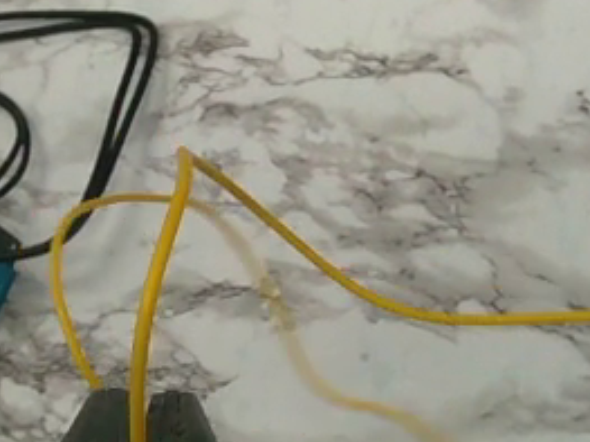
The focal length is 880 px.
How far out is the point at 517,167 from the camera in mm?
490

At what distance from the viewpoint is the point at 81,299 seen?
0.54 meters

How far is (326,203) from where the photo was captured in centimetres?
51.6

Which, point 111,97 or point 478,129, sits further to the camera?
point 111,97

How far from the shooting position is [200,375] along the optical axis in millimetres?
492

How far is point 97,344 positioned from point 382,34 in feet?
0.84

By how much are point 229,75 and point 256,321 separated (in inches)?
6.79

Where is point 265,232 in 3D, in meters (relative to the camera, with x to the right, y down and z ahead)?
(-0.018, 0.007, 0.519)

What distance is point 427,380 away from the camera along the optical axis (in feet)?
1.49

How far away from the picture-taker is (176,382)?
0.49m

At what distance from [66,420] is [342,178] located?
8.49 inches

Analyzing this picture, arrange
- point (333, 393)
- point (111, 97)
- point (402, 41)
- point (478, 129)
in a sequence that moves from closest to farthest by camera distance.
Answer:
point (333, 393) → point (478, 129) → point (402, 41) → point (111, 97)

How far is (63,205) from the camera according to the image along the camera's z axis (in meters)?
0.57

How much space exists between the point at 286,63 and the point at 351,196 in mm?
108

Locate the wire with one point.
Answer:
[160,247]

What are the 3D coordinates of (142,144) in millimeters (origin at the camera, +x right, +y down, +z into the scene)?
(-101, -49, 575)

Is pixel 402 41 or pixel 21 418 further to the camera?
pixel 402 41

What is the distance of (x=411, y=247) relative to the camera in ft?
1.60
